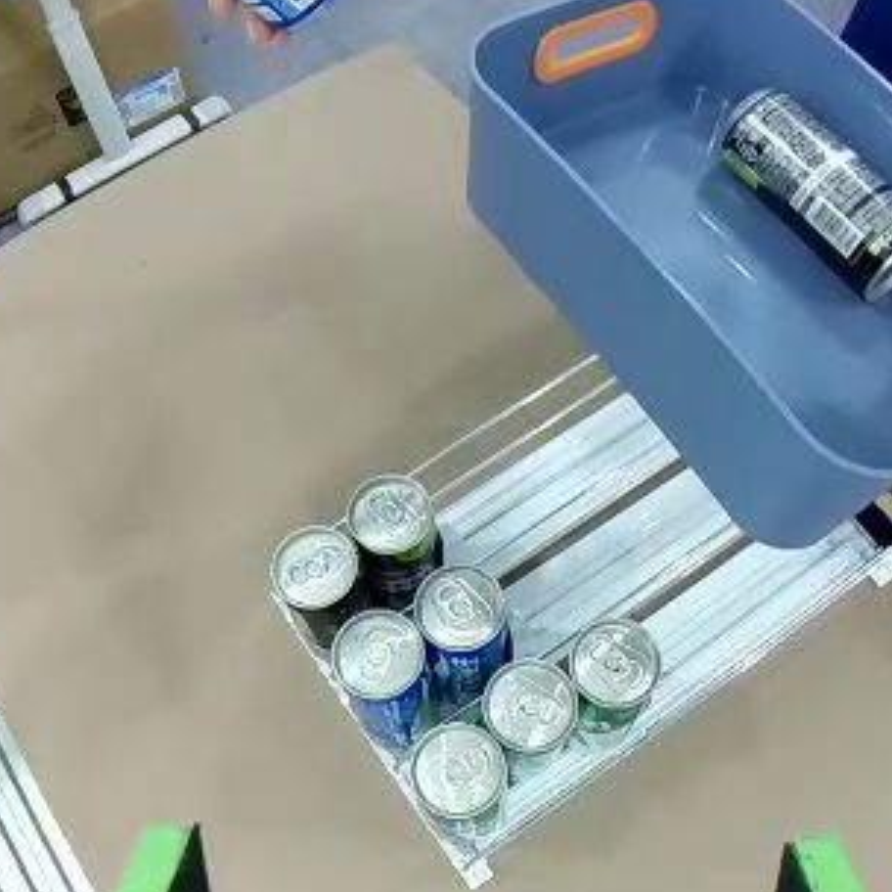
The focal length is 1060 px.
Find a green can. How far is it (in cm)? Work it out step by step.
Location: (614, 661)
Edges: (608, 619), (626, 726)
Span in pixels = sqrt((626 - 608)^2 + (726 - 619)^2) = 109 px
Real span ≈ 6.2 cm
Depth = focal length * real span / span in pixels = 1060 * 6.2 / 109 = 60.3 cm
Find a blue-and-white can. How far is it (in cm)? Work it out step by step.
Location: (379, 641)
Edges: (335, 680), (423, 680)
Span in pixels = 423 - 335 = 88 px
Real span ≈ 4.9 cm
Depth = focal length * real span / span in pixels = 1060 * 4.9 / 88 = 59.0 cm
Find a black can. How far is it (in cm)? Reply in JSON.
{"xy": [805, 171], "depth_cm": 48.3}
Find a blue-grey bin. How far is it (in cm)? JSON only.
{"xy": [682, 330], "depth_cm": 42.1}
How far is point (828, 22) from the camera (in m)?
2.155
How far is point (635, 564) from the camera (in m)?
0.741
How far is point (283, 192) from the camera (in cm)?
88.0
